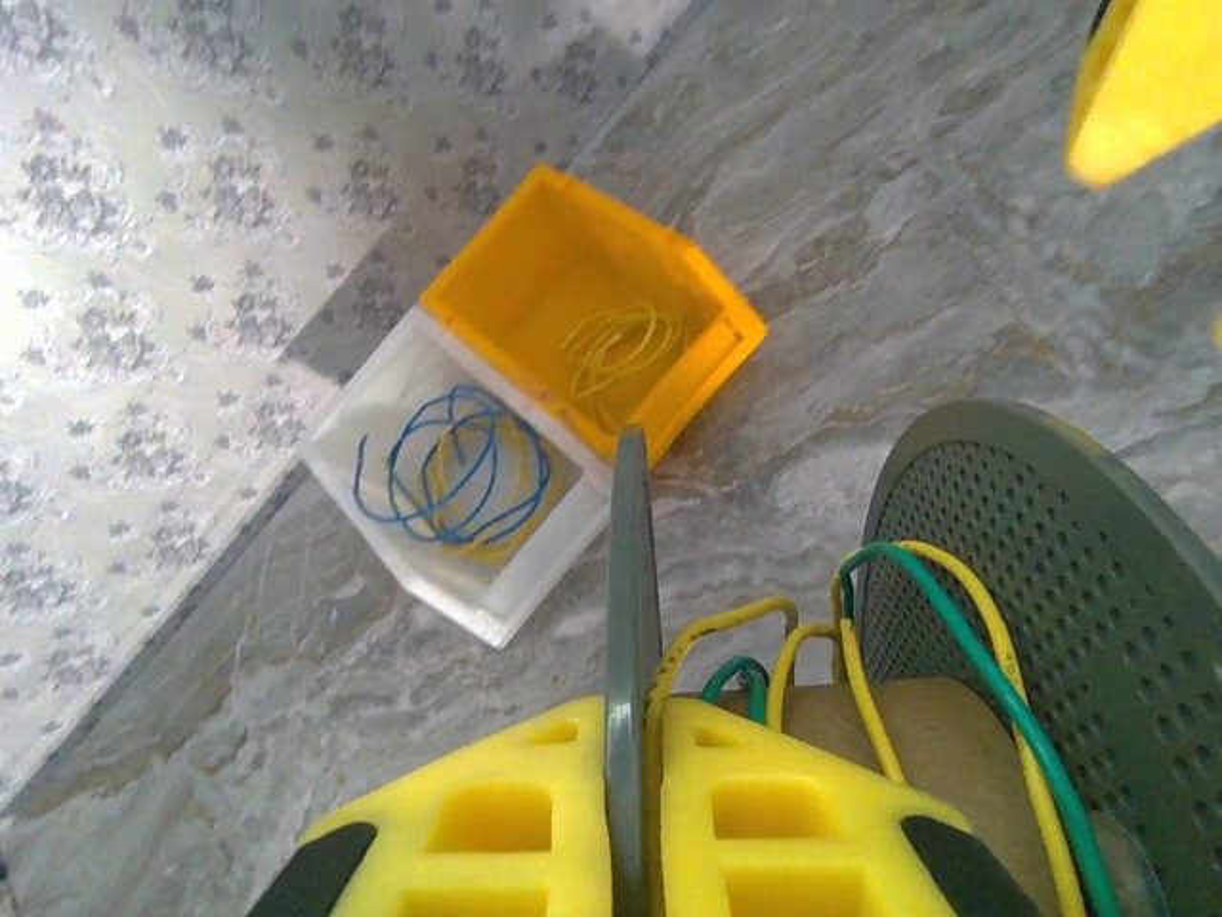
> Is the breadth of the yellow bin at pixel [600, 310] smaller than 20 centimeters?
Yes.
> Let me know the depth of the yellow bin at pixel [600, 310].
51.2 centimeters.
